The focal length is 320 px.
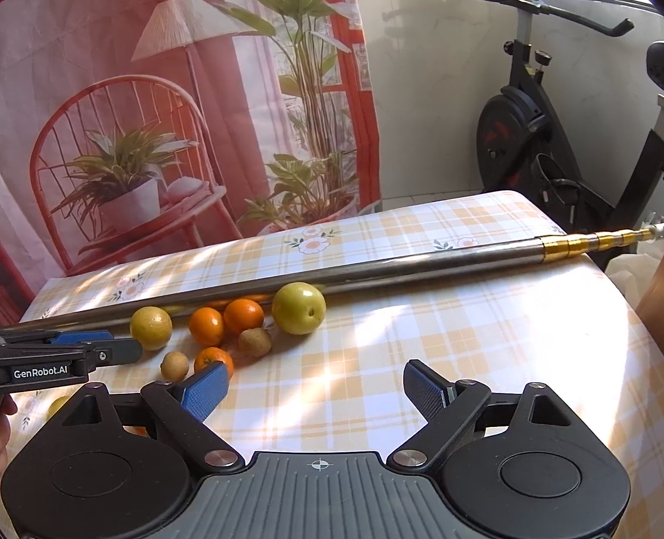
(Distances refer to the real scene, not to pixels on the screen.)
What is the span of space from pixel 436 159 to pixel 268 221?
0.854m

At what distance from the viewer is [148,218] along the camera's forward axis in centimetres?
62.7

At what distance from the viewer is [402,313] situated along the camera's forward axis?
0.295 meters

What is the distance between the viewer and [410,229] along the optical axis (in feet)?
1.327

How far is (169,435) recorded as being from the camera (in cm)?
6.1

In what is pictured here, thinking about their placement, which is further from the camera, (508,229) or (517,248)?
(508,229)

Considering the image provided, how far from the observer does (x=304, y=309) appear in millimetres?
273

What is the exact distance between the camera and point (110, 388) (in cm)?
26.7

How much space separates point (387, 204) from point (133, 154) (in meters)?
1.051

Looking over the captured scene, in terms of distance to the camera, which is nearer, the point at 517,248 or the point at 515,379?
the point at 515,379

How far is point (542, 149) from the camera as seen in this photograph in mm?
779

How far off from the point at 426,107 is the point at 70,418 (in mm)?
1406

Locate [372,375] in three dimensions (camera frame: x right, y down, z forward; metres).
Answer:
(0.033, 0.085, 0.250)

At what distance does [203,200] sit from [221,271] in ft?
1.261

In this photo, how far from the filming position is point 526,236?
1.172ft

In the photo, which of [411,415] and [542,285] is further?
[542,285]

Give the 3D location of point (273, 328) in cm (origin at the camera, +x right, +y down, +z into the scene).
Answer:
(-5.6, 5.7, 30.6)

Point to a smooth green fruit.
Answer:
(299, 308)
